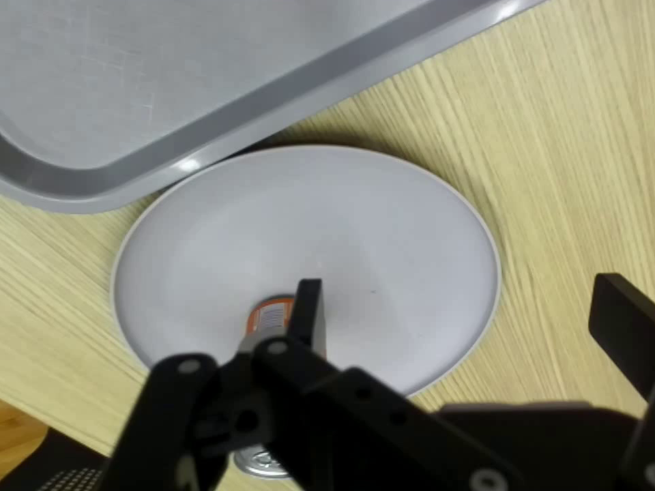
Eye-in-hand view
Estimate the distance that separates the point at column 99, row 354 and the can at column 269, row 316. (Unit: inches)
Best guess: 5.6 inches.
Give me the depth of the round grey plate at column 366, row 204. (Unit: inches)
That's 12.3 inches.
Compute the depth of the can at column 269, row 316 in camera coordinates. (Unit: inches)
Approximately 13.4 inches.
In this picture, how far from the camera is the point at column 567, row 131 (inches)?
Close to 11.6 inches.
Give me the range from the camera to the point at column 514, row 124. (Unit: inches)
Maybe 11.3 inches.
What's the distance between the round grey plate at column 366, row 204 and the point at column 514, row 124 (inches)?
The distance is about 3.9 inches.
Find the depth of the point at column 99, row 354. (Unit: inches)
The depth is 15.2 inches.
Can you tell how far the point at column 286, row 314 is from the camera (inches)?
The point at column 286, row 314 sits about 13.3 inches away.
